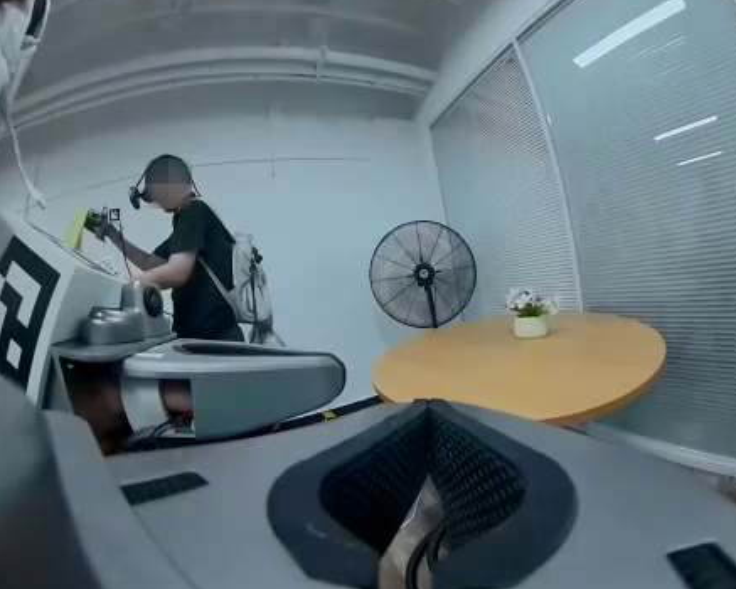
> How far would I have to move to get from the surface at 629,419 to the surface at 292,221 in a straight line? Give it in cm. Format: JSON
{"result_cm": 248.7}
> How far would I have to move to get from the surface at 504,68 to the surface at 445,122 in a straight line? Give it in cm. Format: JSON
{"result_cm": 69.0}
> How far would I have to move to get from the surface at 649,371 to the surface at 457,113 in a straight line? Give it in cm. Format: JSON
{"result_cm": 200.7}
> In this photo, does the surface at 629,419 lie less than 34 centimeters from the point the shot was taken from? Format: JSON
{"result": false}
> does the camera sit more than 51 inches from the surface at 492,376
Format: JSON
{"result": false}
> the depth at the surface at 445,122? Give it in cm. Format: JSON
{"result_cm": 172.8}
